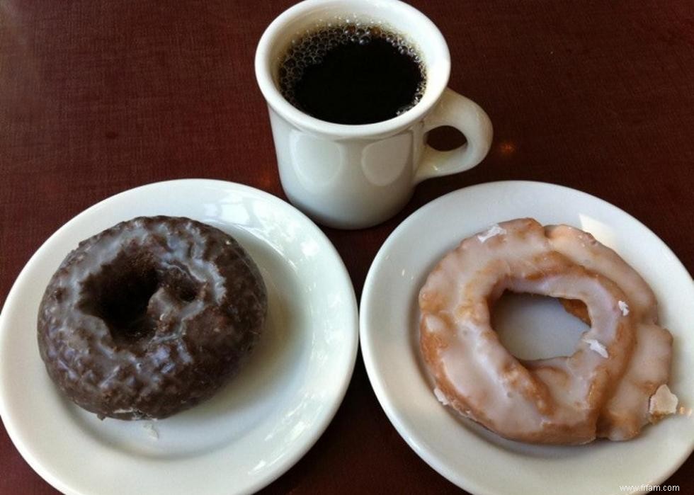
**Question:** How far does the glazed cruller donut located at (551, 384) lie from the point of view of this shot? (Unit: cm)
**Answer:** About 37.5 centimetres.

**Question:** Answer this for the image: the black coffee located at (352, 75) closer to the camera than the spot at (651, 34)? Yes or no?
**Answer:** Yes.

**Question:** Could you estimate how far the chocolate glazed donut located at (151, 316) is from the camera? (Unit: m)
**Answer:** About 0.386 metres.

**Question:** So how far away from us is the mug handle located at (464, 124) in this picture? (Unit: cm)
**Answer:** About 41.0 centimetres.

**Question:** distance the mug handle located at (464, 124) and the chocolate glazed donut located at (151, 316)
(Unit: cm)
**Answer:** About 14.8 centimetres.

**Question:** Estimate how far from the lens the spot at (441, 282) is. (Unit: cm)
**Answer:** About 39.7 centimetres.

